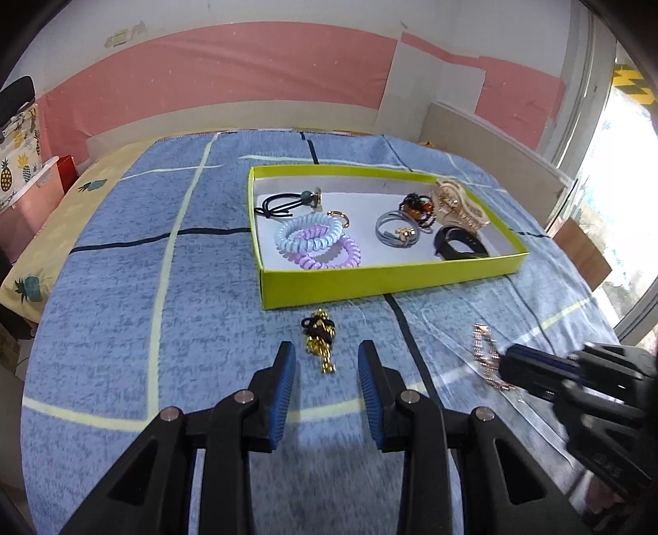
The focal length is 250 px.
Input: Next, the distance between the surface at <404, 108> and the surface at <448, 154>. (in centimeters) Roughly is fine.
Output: 98
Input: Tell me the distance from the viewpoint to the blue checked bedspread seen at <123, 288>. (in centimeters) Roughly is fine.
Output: 15
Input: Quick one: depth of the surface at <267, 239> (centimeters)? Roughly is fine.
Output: 20
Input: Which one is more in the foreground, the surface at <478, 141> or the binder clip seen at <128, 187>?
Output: Not in this picture
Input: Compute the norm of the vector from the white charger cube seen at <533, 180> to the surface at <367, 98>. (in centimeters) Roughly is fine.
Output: Not in view
